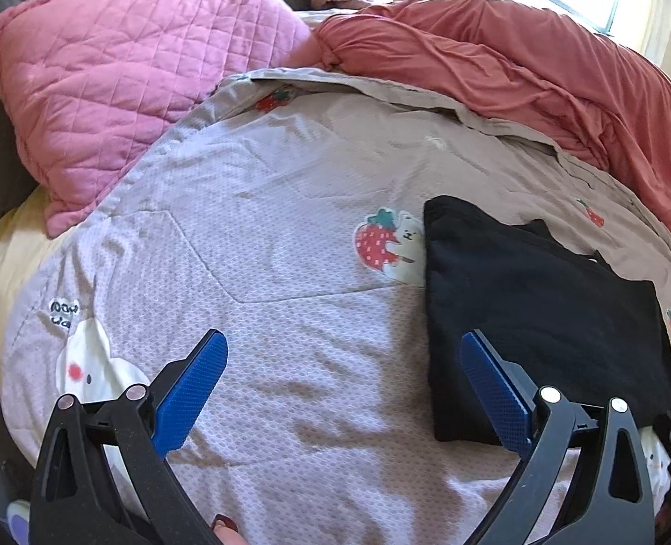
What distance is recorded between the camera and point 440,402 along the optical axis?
5.93 inches

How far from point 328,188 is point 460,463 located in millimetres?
274

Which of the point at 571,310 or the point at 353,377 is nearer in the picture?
the point at 353,377

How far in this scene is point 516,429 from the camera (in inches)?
2.38

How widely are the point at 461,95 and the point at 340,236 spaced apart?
40.1 centimetres

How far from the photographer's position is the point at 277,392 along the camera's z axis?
17.1cm

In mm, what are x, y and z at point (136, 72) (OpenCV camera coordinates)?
(-279, -269, 251)

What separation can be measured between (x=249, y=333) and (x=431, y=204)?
0.20 meters

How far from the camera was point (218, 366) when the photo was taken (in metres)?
0.10

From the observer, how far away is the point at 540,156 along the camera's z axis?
0.41 meters

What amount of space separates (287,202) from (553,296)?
272 millimetres

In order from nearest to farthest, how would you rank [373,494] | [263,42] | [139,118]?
[373,494]
[139,118]
[263,42]

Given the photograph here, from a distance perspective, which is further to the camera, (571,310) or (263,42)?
(263,42)

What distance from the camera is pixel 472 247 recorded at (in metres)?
0.23

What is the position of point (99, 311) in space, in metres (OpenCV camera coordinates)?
(-0.188, 0.034, 0.172)

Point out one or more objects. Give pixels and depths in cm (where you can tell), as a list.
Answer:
- printed bedspread (268, 218): 26.0 cm
- black garment (544, 317): 19.4 cm
- pink pillow (123, 64)

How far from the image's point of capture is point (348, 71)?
52.2cm

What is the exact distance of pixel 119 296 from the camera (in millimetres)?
185
